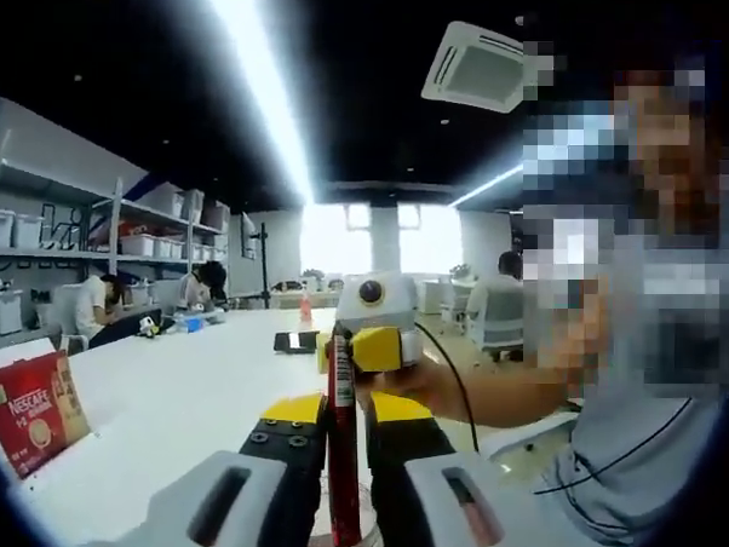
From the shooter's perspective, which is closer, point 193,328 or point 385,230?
point 193,328

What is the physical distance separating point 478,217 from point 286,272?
4.375 m

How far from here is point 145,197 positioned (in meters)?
2.440

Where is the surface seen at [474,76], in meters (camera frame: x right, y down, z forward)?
(0.862, -1.515, 1.394)

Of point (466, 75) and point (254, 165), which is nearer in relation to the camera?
point (466, 75)

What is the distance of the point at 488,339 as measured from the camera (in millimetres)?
1844

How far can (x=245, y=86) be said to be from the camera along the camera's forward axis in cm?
160.9

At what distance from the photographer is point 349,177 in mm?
4175

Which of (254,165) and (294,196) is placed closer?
(254,165)

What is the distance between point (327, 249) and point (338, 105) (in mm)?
3217

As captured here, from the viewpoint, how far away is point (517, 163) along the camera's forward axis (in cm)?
314.3

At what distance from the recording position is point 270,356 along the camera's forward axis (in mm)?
798

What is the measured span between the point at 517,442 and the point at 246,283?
509.9cm

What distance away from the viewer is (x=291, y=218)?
16.566 ft

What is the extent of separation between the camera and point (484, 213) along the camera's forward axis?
209.71 inches

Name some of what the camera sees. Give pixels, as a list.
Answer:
- coffee pouch (343, 438)

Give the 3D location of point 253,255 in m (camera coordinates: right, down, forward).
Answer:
(-0.949, -0.153, 2.048)

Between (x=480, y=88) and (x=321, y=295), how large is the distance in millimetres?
2969
